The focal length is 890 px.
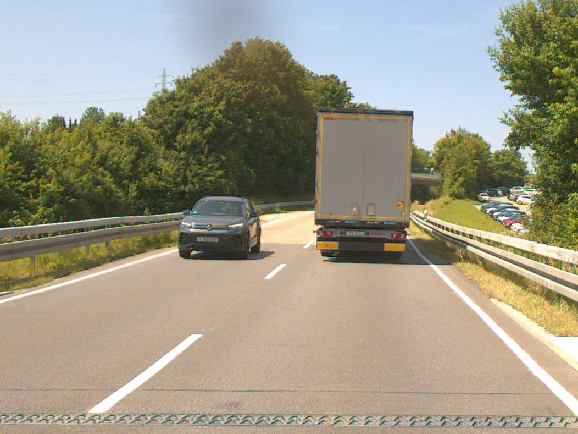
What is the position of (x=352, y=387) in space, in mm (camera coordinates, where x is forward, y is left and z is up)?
(7342, -523, -1345)

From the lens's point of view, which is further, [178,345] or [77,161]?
[77,161]

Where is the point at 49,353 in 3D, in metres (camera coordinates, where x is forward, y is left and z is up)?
(9.32, 2.40, -1.31)

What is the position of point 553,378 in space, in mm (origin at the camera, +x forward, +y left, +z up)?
(7671, -2329, -1361)

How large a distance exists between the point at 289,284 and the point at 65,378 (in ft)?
30.5

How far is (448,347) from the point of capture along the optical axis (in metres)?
9.50

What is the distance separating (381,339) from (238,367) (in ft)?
7.39

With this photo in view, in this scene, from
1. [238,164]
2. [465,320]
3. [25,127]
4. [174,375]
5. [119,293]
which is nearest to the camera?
[174,375]

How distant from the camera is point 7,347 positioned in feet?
32.0

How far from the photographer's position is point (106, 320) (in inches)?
464

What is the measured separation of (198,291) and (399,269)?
6.67 metres

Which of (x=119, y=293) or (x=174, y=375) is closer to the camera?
(x=174, y=375)

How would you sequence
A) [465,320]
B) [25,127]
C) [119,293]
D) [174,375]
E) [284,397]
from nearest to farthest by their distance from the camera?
[284,397] → [174,375] → [465,320] → [119,293] → [25,127]

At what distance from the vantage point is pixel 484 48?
29.6 meters

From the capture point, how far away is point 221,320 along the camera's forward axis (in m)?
11.8

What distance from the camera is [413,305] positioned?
44.2 ft

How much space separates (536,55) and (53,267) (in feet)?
53.1

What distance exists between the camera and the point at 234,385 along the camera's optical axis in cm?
751

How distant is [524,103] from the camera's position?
32698mm

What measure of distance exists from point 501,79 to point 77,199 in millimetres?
27693

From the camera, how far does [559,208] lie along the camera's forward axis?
88.8 ft

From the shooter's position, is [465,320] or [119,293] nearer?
[465,320]

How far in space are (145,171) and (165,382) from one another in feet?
195
